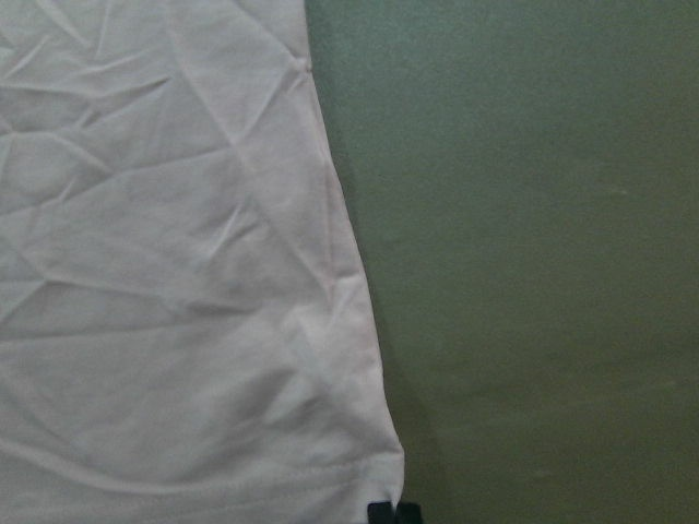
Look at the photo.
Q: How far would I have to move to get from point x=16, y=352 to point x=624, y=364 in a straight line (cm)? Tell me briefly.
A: The distance from point x=16, y=352 to point x=624, y=364 is 19.5 cm.
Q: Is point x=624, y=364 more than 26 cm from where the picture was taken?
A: No.
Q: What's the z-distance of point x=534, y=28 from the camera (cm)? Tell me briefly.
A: From the viewpoint of this photo, point x=534, y=28 is 16.2 cm away.
